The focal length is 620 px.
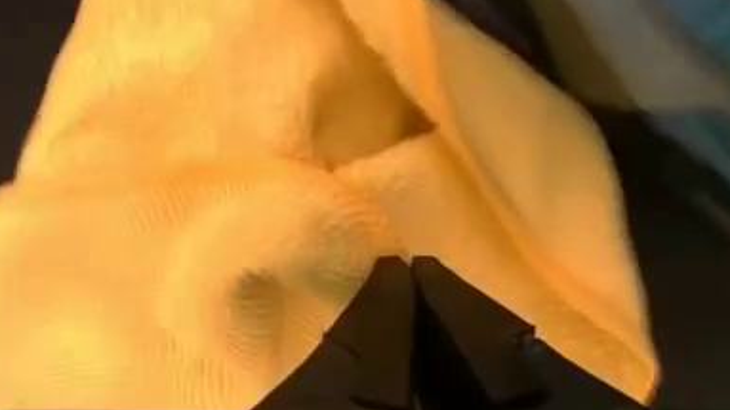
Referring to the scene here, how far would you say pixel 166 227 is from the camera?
0.388 ft

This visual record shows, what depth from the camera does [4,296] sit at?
12.4 cm

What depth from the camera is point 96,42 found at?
13.0 centimetres

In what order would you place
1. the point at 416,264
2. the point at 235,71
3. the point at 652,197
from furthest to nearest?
the point at 652,197, the point at 235,71, the point at 416,264

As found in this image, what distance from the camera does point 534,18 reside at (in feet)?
0.511

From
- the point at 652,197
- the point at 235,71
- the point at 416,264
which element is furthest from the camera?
the point at 652,197

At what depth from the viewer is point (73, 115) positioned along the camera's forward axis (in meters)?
0.129

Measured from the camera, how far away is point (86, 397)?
11.8 cm

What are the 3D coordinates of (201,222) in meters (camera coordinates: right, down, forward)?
(-0.031, 0.003, 0.116)

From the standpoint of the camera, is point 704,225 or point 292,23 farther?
point 704,225

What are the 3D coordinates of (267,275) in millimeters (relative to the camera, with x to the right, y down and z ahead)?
(-17, 13, 111)

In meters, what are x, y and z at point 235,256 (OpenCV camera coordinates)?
(-0.024, 0.009, 0.112)

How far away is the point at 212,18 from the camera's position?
0.408 feet

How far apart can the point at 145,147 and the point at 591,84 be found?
0.106 m

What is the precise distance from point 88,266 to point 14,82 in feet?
0.232

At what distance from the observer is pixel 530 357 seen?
69mm

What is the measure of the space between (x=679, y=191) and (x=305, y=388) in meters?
0.137

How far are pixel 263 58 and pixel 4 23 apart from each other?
8.7 cm

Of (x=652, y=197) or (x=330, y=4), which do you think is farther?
(x=652, y=197)

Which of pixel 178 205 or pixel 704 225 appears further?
pixel 704 225

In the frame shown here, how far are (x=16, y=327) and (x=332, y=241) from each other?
0.068 metres

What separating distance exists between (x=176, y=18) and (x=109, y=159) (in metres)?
0.032

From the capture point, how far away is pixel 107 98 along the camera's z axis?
0.127m
